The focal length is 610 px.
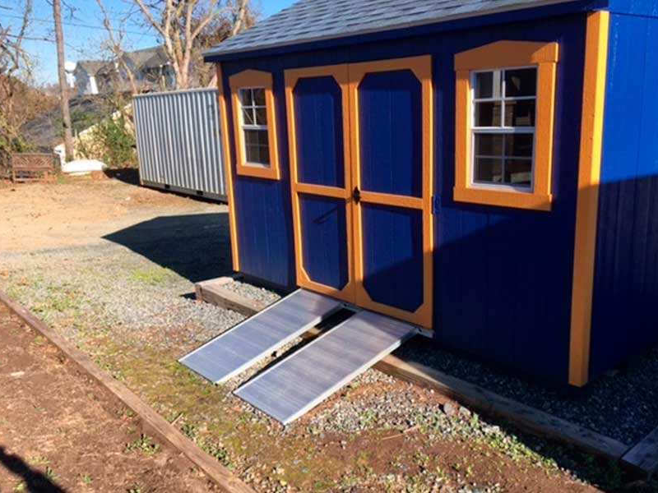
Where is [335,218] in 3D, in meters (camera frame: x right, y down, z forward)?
(0.06, -0.26, 5.84)

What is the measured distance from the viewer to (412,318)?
207 inches

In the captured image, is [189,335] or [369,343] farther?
[189,335]

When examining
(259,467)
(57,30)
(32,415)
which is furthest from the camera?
(57,30)

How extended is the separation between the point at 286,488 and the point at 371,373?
62.3 inches

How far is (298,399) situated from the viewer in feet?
15.0

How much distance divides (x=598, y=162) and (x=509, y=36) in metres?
1.04

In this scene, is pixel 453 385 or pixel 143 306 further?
pixel 143 306

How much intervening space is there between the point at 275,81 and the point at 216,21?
2481cm

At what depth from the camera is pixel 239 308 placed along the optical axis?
22.0ft

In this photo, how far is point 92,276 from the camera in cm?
866

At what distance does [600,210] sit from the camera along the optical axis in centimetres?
393

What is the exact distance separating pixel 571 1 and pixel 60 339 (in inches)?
212

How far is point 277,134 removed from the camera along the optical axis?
6330 millimetres

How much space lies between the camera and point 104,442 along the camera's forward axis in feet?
14.2

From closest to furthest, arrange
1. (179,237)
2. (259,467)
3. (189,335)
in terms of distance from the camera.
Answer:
(259,467) < (189,335) < (179,237)

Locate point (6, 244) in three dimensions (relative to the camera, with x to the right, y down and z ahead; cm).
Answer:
(-594, -4, 1133)

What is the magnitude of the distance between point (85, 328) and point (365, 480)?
4012 mm

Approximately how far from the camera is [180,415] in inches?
184

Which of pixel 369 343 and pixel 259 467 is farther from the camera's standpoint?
pixel 369 343

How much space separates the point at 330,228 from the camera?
19.4 ft

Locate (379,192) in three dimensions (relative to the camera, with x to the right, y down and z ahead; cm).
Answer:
(44, -47, 528)

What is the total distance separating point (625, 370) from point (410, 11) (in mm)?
3273
